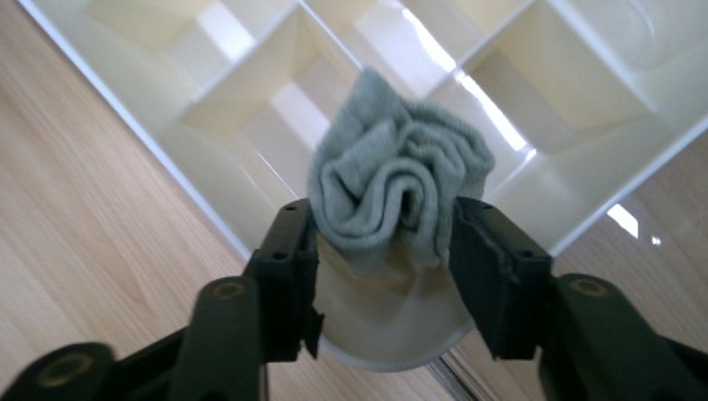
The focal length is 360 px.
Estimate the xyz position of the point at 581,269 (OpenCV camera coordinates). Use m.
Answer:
(0.111, 0.033, 0.174)

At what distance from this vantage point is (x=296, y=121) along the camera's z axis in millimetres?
180

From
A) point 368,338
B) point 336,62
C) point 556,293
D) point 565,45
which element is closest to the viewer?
point 556,293

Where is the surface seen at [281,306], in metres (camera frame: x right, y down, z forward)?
(-0.014, 0.021, 0.071)

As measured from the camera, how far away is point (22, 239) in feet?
0.641

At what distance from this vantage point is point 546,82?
0.535ft

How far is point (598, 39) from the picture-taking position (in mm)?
168

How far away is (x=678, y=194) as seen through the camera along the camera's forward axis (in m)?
0.170

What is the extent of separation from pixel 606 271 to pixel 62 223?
280mm

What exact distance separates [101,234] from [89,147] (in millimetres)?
47

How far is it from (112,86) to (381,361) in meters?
0.118

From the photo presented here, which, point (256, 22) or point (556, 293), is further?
point (256, 22)

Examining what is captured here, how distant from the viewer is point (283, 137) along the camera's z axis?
181mm

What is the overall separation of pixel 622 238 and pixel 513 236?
0.136 m

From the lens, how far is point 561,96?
0.161 m

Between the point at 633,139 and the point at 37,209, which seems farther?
the point at 37,209

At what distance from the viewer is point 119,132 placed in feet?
0.622

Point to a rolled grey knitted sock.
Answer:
(398, 196)
